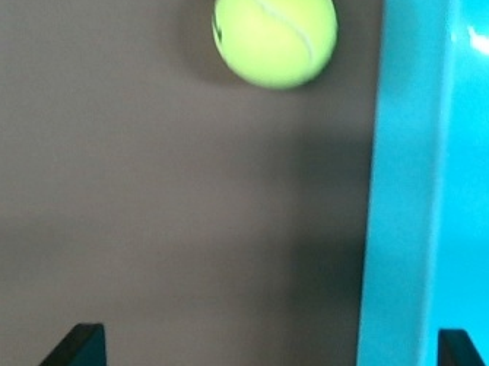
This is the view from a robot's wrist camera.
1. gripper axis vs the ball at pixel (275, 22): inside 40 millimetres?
Nope
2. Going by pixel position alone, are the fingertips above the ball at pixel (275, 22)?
Nope.
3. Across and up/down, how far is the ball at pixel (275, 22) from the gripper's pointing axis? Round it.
You'd move 0.01 metres to the left and 0.10 metres up.
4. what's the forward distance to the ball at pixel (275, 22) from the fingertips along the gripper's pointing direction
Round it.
About 0.12 metres, forward only.
